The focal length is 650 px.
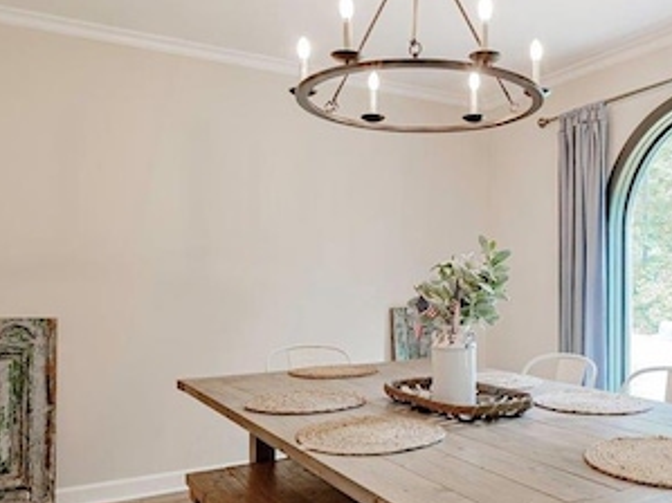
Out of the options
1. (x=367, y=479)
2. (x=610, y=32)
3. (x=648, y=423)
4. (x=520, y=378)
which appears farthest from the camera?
(x=610, y=32)

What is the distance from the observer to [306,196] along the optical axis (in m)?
4.33

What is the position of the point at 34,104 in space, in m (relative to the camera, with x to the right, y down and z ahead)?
(-1.49, -0.74, 3.79)

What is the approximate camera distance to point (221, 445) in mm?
4034

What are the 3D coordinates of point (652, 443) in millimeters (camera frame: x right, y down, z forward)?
(834, 506, 1564)

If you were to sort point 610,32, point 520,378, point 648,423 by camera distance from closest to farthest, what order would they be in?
point 648,423, point 520,378, point 610,32

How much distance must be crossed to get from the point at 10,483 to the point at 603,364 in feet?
10.5

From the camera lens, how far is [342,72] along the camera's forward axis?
6.44 ft

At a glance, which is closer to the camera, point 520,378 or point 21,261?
point 520,378

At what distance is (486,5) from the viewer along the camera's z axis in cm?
191

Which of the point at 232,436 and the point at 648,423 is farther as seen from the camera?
the point at 232,436

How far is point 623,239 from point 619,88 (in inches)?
35.6

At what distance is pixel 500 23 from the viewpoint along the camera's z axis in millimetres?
3459

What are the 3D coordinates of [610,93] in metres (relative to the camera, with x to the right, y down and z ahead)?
(1.68, -0.97, 3.81)

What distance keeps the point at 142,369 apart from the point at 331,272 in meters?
1.26

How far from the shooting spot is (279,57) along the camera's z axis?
4.19m

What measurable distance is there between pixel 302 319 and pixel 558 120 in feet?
6.95

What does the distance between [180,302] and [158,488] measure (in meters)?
1.06

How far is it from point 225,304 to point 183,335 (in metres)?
0.30

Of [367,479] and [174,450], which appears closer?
[367,479]

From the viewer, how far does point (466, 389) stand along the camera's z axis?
2.07 meters

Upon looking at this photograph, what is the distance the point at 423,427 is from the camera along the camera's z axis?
1855 millimetres

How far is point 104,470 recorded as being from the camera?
3.78 metres
